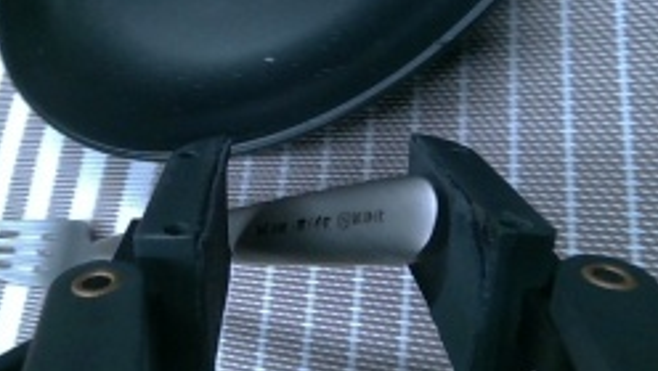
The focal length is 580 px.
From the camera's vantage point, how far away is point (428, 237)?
0.091m

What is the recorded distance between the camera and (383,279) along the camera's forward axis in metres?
0.154

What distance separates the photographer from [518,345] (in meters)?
0.080

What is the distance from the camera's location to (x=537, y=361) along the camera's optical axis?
0.255 feet

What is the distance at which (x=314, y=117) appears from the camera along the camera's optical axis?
0.142 meters

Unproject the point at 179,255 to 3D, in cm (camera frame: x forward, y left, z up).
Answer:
(7.3, 1.9, -0.9)

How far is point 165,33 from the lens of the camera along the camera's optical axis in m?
0.192

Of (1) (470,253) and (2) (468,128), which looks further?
(2) (468,128)

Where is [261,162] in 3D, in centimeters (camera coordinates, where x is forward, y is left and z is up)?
(17.6, 2.1, 0.7)

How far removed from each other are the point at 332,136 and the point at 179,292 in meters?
0.102

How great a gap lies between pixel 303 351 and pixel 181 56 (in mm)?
101

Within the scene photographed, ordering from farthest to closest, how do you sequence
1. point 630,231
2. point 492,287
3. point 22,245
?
point 22,245, point 630,231, point 492,287

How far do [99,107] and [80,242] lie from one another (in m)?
0.047

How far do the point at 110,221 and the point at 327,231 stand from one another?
11.9 cm

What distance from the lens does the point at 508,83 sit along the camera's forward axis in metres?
0.157

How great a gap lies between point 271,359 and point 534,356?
94 millimetres

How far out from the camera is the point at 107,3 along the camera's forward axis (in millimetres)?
204

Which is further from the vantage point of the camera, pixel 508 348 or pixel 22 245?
pixel 22 245

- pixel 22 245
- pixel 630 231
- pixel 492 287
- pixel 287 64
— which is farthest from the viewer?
pixel 22 245

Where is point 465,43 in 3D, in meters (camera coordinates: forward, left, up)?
(0.164, -0.038, 0.040)

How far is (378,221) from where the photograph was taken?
9.3cm

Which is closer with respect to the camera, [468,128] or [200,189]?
[200,189]

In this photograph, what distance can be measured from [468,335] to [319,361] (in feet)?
0.261
